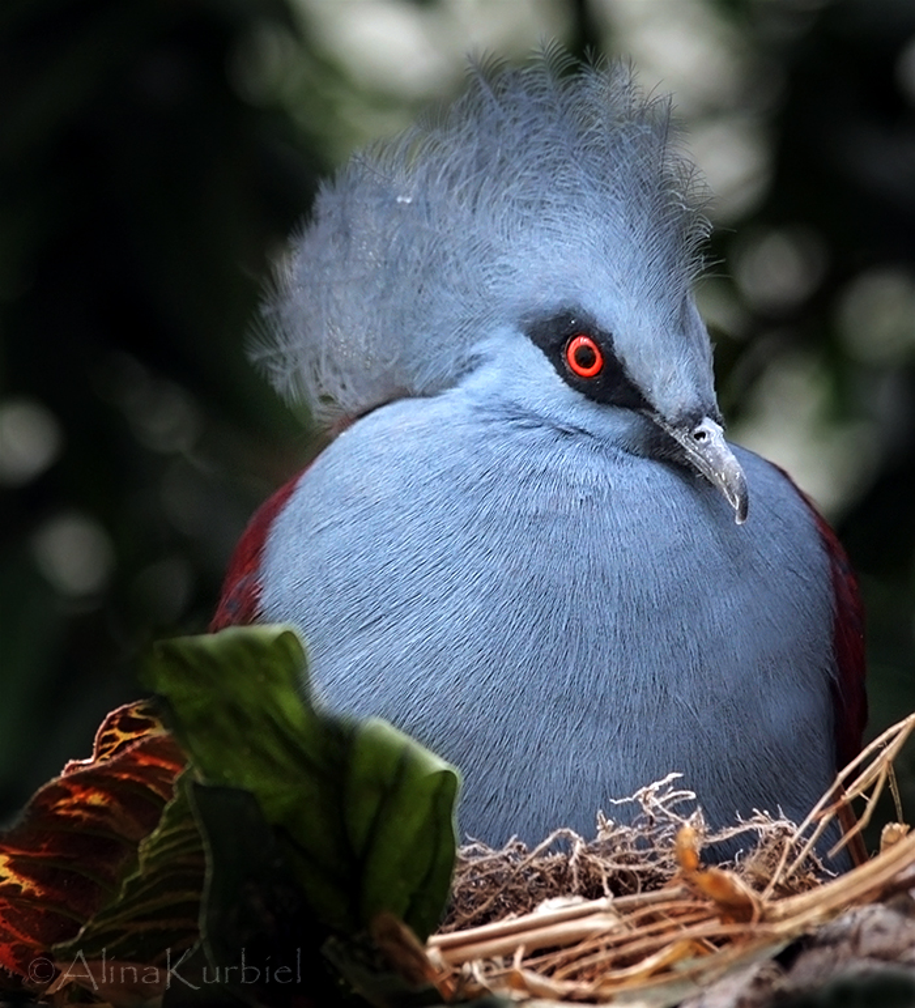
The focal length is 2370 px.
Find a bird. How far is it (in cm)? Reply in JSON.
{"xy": [544, 473], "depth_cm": 82.1}
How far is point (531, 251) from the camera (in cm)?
85.2
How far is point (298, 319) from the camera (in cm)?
93.6
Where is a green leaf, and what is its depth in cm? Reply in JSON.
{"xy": [315, 775], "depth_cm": 64.1}
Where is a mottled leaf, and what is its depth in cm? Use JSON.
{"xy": [149, 900], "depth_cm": 67.6}
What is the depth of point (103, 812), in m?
0.705
